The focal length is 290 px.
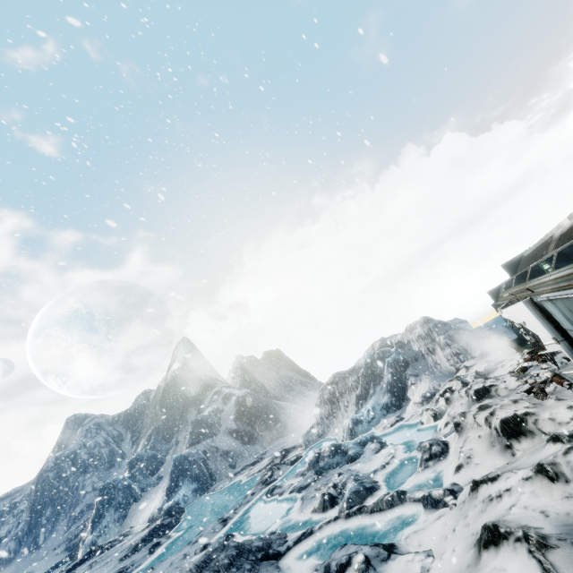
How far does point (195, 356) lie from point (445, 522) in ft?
254

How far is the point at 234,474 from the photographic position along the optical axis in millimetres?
36656

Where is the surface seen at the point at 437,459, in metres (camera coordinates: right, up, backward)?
(6.07, -6.97, -11.53)

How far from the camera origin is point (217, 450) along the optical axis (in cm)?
4588

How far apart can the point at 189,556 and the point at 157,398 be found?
5929 cm

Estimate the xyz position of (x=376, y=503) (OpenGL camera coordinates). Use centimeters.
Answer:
(330, -797, -1052)

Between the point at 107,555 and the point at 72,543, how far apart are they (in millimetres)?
38516

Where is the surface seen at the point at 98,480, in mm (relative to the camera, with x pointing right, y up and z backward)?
(-48801, -50192, -74188)

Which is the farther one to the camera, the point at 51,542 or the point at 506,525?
the point at 51,542

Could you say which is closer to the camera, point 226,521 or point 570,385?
point 570,385

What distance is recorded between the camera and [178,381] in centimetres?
7062

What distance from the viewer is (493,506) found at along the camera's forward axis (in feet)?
20.6

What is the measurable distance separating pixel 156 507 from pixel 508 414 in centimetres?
4672

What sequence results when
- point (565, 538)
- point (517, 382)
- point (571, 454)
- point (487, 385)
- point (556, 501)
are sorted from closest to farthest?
point (565, 538) < point (556, 501) < point (571, 454) < point (517, 382) < point (487, 385)

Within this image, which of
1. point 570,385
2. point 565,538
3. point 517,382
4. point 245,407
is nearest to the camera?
point 565,538

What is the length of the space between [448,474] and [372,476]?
4310 mm

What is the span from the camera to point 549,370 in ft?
35.0

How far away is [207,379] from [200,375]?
9.34 ft

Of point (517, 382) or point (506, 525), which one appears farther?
point (517, 382)

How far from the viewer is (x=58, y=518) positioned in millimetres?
68375

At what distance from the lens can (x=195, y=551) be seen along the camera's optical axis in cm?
1659

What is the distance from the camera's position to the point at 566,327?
803 centimetres

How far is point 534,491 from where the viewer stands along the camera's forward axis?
5.59 meters
